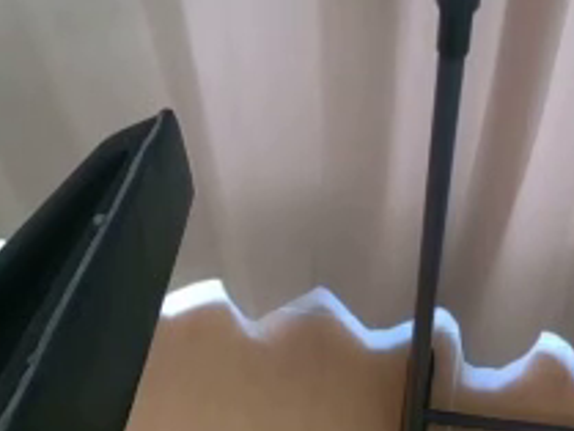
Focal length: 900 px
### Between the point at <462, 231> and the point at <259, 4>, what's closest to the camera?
The point at <259, 4>

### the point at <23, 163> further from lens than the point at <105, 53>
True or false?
True

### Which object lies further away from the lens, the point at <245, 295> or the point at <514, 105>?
The point at <245, 295>

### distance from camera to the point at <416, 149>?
108.7 cm

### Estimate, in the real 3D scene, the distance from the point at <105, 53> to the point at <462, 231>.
50.2 cm

